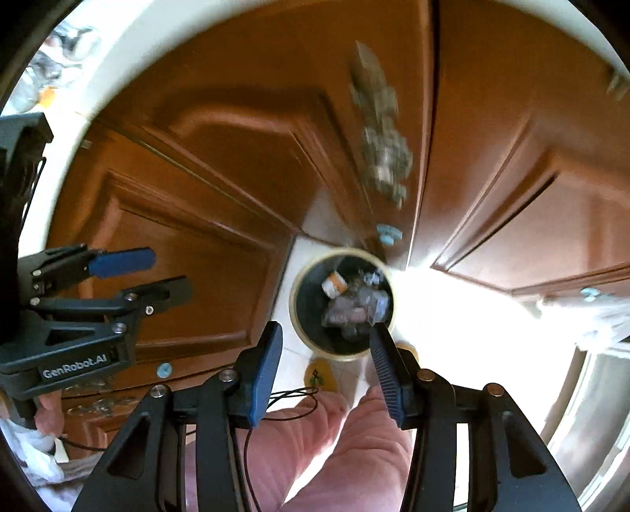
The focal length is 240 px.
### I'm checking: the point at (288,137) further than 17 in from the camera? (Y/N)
N

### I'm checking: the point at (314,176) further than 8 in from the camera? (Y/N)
Y

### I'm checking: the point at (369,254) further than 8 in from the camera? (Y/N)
Y

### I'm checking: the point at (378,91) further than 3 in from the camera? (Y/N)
Y

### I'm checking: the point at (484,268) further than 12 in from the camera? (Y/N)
Y

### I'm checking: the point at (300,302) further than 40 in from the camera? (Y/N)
N

